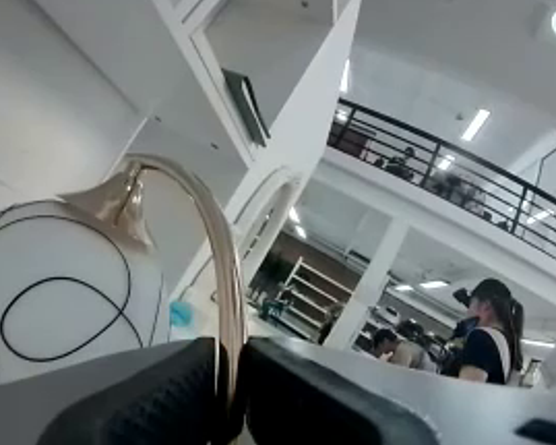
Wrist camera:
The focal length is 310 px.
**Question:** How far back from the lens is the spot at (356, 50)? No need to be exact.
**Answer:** Approximately 5.1 metres.

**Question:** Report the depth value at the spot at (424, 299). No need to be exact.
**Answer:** 4.8 metres, roughly.

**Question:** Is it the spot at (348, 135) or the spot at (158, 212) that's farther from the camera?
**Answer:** The spot at (348, 135) sits farther back.

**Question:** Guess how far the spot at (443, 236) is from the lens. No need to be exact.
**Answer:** I'd say 4.0 metres.

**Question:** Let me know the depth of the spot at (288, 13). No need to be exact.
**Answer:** I'd say 0.5 metres.

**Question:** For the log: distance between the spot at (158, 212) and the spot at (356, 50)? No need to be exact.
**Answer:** 5.8 metres

